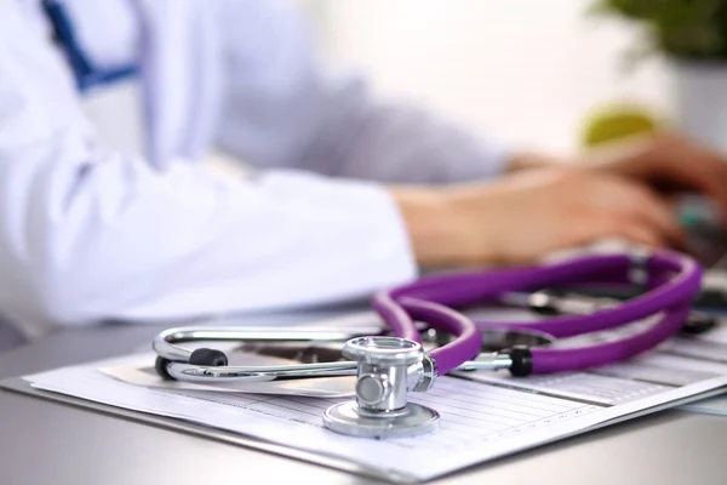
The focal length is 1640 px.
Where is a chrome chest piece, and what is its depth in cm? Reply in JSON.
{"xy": [383, 391], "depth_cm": 63.3}
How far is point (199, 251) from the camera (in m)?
0.891
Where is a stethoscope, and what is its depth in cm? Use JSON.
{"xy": [463, 353], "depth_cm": 68.0}
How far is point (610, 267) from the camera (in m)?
0.890
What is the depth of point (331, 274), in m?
0.919
